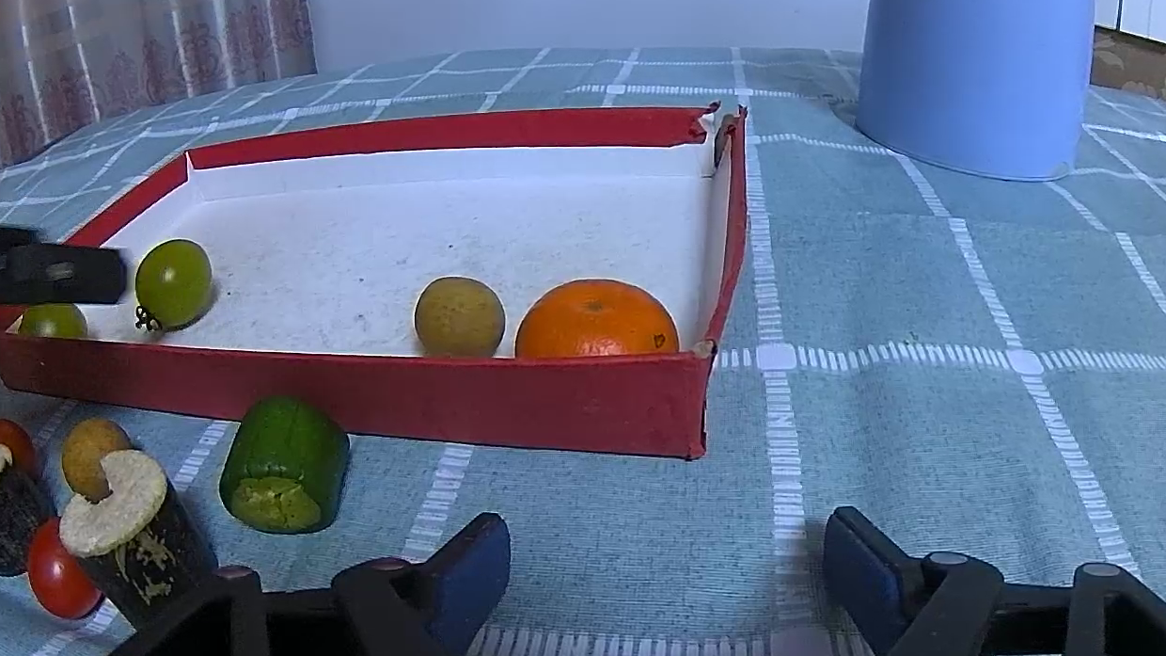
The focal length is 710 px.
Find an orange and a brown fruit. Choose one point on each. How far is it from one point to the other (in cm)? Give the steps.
Orange: at (584, 316), depth ≈ 18.5 cm
Brown fruit: at (99, 436), depth ≈ 16.3 cm
Difference in the image plane ≈ 15.6 cm
Depth difference = 18.5 − 16.3 = 2.2 cm
Straight-line distance = √(difference in the image plane² + depth difference²) = √(15.6² + 2.2²) = 15.8 cm
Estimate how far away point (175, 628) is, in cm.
6.7
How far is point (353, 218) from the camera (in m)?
0.311
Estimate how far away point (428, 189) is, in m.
0.332
